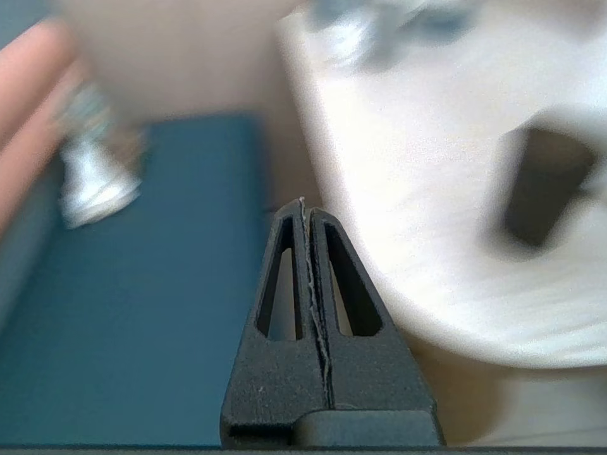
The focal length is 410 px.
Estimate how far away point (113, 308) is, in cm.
81.3
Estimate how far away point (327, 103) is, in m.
0.700
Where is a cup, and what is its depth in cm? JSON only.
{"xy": [547, 186], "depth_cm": 35.1}
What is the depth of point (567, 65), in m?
0.759
